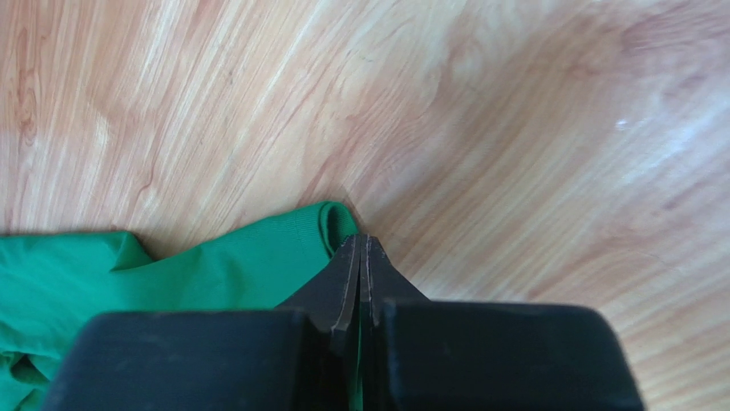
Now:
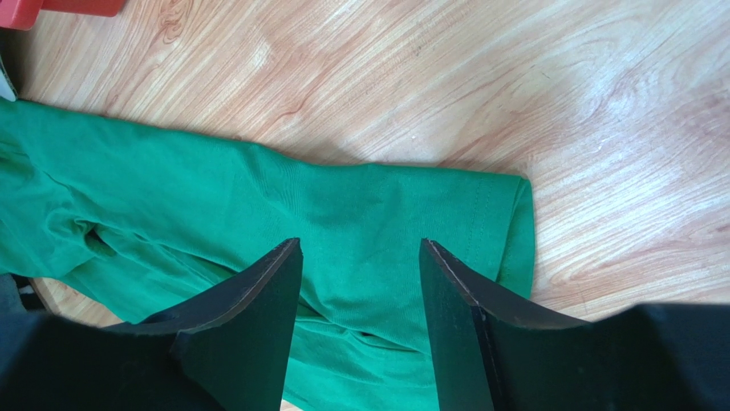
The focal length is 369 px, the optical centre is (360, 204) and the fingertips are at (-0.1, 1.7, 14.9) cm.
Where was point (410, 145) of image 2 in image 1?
[261, 191]
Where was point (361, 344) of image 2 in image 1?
out of view
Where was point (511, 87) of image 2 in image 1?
[336, 87]
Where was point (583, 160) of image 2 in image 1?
[452, 155]
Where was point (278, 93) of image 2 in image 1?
[129, 168]
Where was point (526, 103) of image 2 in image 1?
[359, 101]
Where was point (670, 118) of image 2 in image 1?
[536, 65]
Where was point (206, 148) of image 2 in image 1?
[85, 247]
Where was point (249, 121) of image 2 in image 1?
[116, 206]
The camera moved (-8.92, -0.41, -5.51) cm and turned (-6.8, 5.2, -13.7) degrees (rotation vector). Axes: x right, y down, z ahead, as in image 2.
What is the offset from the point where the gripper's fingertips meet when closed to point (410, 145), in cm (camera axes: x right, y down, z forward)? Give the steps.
In image 1: (261, 191)
Lens distortion: small
Without the rotation = (261, 191) rotated by (6.8, -5.2, 13.7) degrees = (234, 118)
Disparity in x = 234 - 410 = -176 px
Pixels from centre = 234 - 360 = -126 px
Depth = (focal length * move right - pixels from centre * move ahead) / disparity = (369 * (-8.92) - (-126) * (-5.51)) / (-176) = (-3291.48 - 694.26) / (-176) = -3985.74 / (-176) = 22.6 cm
Right of the camera = (x - centre x) * depth / focal length = (410 - 360) * 22.6 / 369 = 3.1 cm
Down from the camera = (y - centre y) * depth / focal length = (145 - 204) * 22.6 / 369 = -3.6 cm
Offset = (right, down, depth) - fingertips = (3.1, -3.6, 22.6) - (-0.1, 1.7, 14.9) = (3.2, -5.3, 7.7) cm
Between the fingers? no
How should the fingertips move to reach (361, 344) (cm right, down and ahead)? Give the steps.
In image 1: out of view, so can't triangulate
Depth ≈ 26.4 cm
Right of the camera = (x - centre x) * depth / focal length = (361 - 360) * 26.4 / 369 = 0.1 cm
Down from the camera = (y - centre y) * depth / focal length = (344 - 204) * 26.4 / 369 = 10.0 cm
Offset = (right, down, depth) - fingertips = (0.1, 10.0, 26.4) - (-0.1, 1.7, 14.9) = (0.2, 8.3, 11.5) cm
Between the fingers? no
